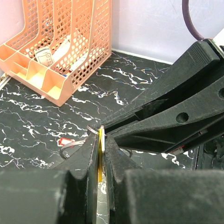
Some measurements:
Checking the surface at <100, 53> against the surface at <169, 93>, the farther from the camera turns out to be the surface at <100, 53>.
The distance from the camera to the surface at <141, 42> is 0.758 m.
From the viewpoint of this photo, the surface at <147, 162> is 0.523 m away.
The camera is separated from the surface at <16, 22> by 0.698 m.
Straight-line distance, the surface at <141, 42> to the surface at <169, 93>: 0.664 m.
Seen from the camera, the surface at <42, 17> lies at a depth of 0.676 m.
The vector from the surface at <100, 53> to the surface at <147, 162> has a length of 0.429 m.
